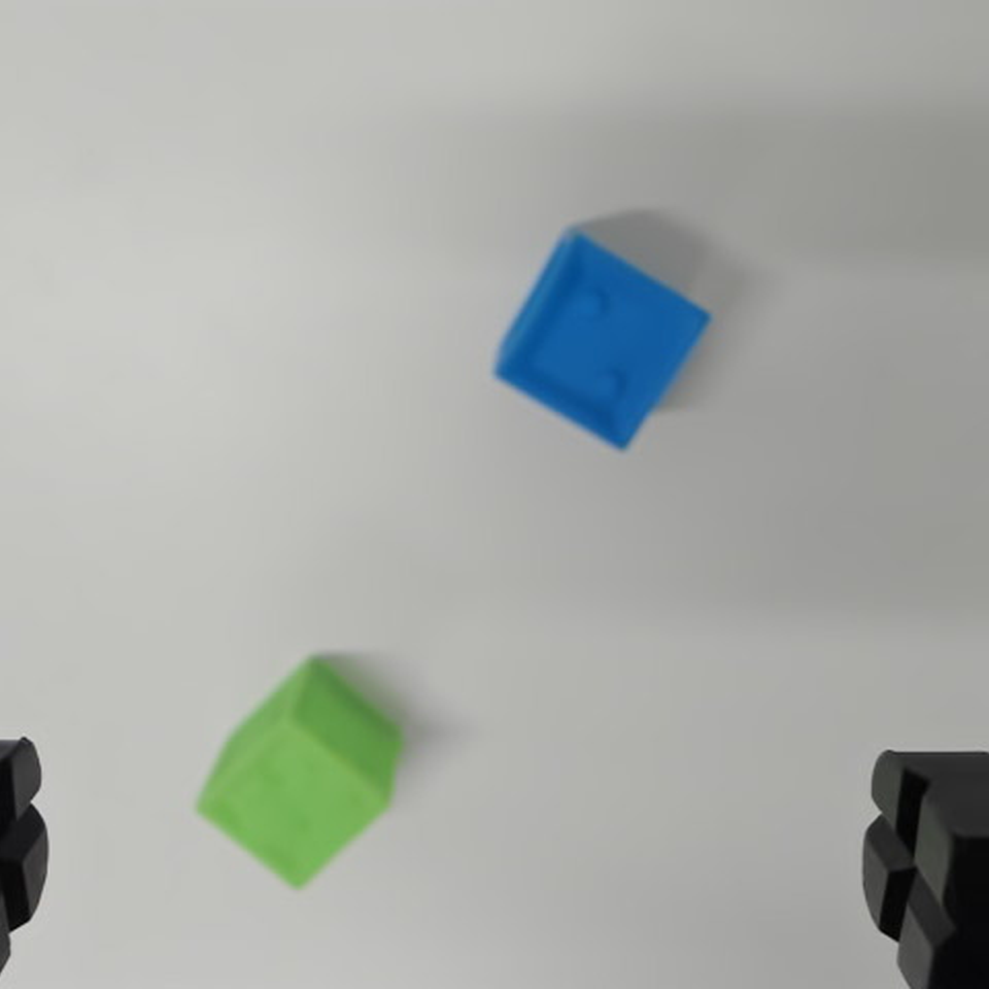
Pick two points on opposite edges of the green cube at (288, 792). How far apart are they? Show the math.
Physical span ~ 7.6 cm
Edge pixels: (240, 844), (373, 703)
Apparent span = sqrt((373 - 240)**2 + (844 - 703)**2) = 194 px
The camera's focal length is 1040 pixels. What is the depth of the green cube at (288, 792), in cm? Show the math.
Depth = focal length * physical span / apparent span = 1040 * 7.6 / 194 = 40.7 cm
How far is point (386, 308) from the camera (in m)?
0.40
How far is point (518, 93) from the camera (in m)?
0.38
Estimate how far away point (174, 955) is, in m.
0.48
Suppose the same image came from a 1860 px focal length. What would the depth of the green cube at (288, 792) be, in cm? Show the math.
Depth = focal length * physical span / apparent span = 1860 * 7.6 / 194 = 72.9 cm
